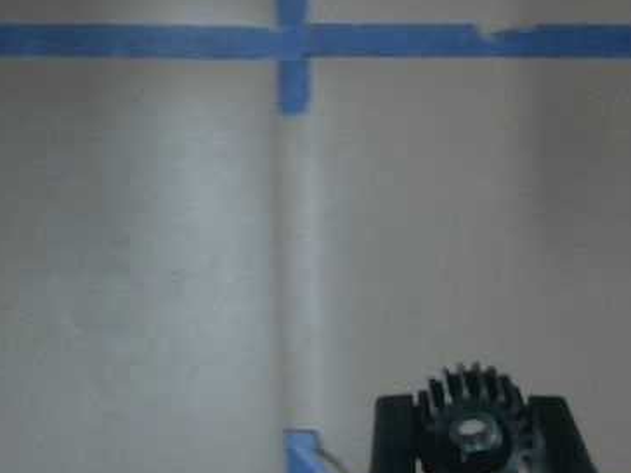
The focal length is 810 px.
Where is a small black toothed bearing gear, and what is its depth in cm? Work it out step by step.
Location: (474, 418)
Endpoints: (420, 433), (529, 425)
Size in pixels = √((529 - 420)² + (433 - 425)²) = 109 px
Actual size ≈ 1.9 cm
Depth = focal length · actual size / size in pixels = 810 · 1.9 / 109 = 14.1 cm
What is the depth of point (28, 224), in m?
0.249
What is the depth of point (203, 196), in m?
0.247
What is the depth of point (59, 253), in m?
0.250
